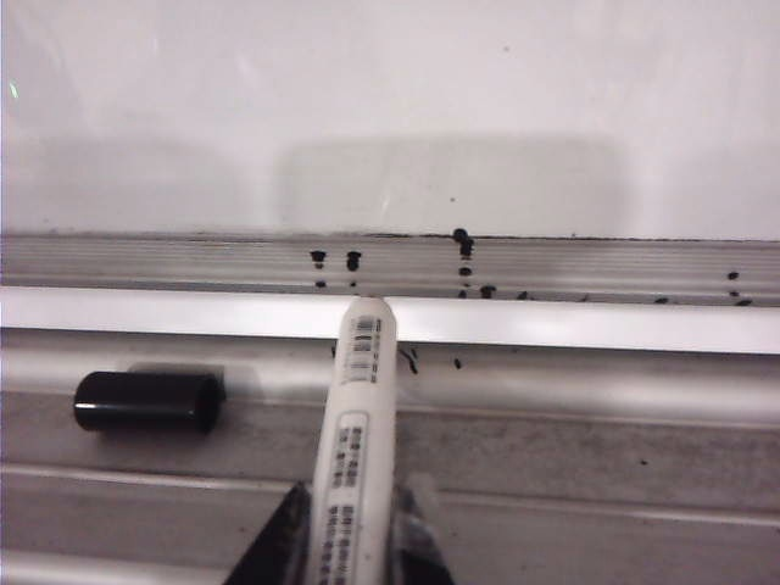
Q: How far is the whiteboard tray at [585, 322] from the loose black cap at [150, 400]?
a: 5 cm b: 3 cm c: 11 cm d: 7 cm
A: c: 11 cm
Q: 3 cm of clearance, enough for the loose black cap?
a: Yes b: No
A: a: Yes
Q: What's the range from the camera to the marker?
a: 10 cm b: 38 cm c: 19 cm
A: a: 10 cm
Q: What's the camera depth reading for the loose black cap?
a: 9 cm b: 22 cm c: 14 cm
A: c: 14 cm
